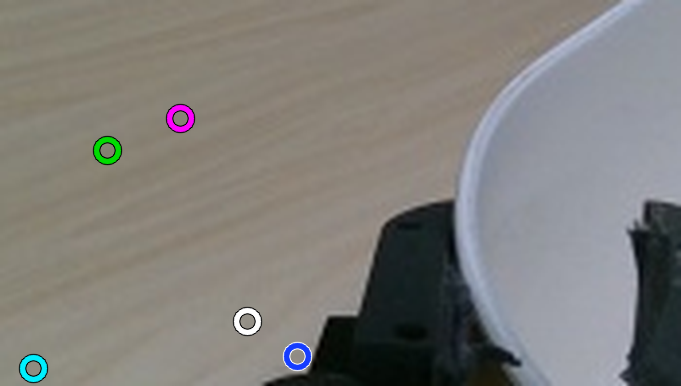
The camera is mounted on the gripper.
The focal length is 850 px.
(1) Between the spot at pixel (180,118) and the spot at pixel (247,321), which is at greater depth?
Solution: the spot at pixel (180,118)
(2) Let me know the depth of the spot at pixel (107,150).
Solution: 313 millimeters
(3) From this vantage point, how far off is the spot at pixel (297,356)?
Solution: 250 millimeters
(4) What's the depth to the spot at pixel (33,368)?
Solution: 254 millimeters
